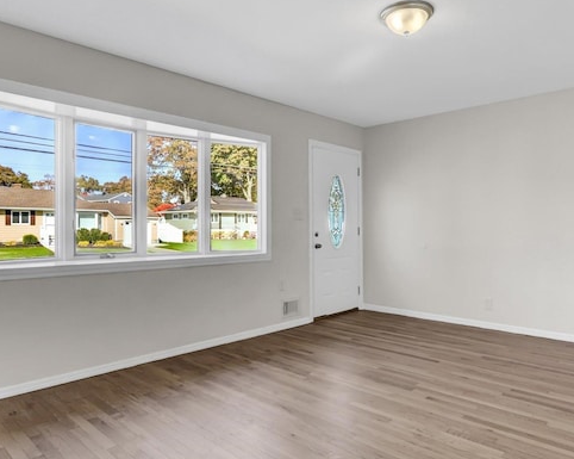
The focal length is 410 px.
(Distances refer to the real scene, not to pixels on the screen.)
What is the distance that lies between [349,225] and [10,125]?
4158 millimetres

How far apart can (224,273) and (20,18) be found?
271 cm

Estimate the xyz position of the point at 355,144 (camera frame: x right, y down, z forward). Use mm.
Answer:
(1013, -1247, 6074)

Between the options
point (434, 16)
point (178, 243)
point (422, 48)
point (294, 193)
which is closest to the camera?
point (434, 16)

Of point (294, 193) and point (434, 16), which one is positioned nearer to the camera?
point (434, 16)

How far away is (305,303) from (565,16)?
3.87 m

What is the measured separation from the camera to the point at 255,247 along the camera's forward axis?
4880 mm

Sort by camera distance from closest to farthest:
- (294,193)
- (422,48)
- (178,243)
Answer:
1. (422,48)
2. (178,243)
3. (294,193)

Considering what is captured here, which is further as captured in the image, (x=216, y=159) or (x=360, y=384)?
(x=216, y=159)

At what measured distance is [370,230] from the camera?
612cm

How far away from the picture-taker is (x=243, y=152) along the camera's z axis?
15.7 feet

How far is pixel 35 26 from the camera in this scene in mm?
3103

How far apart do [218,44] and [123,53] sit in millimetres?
851

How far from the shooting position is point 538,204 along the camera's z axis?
4544mm

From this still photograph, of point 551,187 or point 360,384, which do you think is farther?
point 551,187

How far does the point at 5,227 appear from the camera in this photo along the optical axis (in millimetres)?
3289

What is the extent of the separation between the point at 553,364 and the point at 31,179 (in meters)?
4.73

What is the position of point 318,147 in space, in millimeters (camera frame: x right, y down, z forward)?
(422, -1089, 5474)

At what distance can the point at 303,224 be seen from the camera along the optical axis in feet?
17.3

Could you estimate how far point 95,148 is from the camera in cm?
376

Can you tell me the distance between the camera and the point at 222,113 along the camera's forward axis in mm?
4401

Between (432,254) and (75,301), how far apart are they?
4.17 m

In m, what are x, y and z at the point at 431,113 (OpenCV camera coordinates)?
(1.91, -1.52, 5.39)
